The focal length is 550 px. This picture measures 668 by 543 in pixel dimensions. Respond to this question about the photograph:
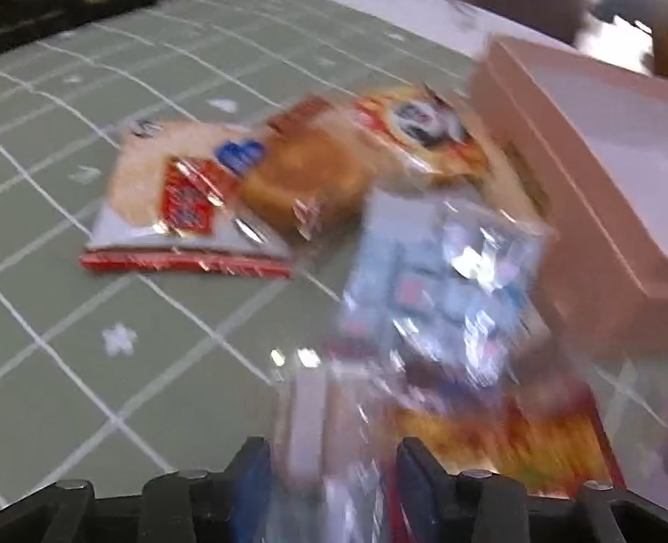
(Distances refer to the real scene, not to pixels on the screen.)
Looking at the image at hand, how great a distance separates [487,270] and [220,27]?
31.4 cm

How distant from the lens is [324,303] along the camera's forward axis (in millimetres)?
226

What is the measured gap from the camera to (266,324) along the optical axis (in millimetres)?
213

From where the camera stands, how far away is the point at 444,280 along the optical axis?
7.98 inches

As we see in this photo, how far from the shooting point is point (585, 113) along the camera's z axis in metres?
0.357

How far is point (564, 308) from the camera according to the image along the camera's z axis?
242mm

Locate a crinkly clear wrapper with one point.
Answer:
(330, 457)

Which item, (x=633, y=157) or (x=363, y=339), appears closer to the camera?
(x=363, y=339)

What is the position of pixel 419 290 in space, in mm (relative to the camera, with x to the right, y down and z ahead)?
(32, 7, 202)

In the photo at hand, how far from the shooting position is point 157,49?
0.363 meters

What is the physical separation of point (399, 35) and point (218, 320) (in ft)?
1.126

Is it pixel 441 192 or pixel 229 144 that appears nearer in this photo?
pixel 229 144

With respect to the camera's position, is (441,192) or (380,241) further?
(441,192)

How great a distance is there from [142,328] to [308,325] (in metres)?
0.065

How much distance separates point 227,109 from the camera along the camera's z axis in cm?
31.8

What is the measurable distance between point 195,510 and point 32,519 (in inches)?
1.14

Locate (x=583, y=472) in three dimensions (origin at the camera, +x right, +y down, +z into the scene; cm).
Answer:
(9.6, 7.5, 18.5)

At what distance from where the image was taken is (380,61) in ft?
1.313
